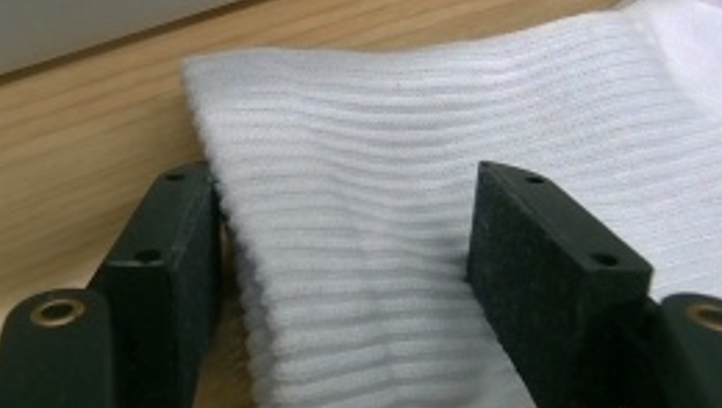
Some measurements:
**Question:** Give me the depth of the ribbed cuff seen at (x=367, y=259).
**Answer:** It's 12.2 centimeters away.

**Question:** The point at (x=465, y=403) vs the point at (x=126, y=51), which is nearer the lens?
**Answer:** The point at (x=465, y=403) is closer to the camera.

**Question:** I'm trying to figure out if the point at (x=609, y=79) or the point at (x=20, y=278) is closer to the camera. Which?
**Answer:** The point at (x=20, y=278).

**Question:** Tell me how far into the scene the point at (x=715, y=120) sits, measured from the camera.
**Answer:** Somewhere near 19.0 centimeters.

**Question:** Which is nearest the camera out of the point at (x=498, y=79) and the point at (x=220, y=68)?
**Answer:** The point at (x=220, y=68) is nearer the lens.

**Question:** What is the distance between the ribbed cuff seen at (x=367, y=259) and the point at (x=498, y=79), measured point to point?
**Answer:** Just about 7.7 centimeters.

**Question:** how far is it the point at (x=220, y=68) to the point at (x=126, y=51)
**Answer:** About 4.0 centimeters.

